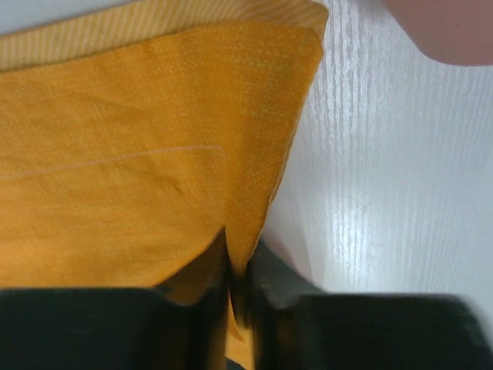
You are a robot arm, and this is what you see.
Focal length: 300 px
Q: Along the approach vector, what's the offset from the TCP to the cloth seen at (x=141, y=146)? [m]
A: Looks like 0.020m.
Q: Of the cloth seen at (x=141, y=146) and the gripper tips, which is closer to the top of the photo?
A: The cloth seen at (x=141, y=146) is nearer the top of the photo than the gripper tips.
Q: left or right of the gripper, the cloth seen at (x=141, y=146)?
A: Confirmed: left.
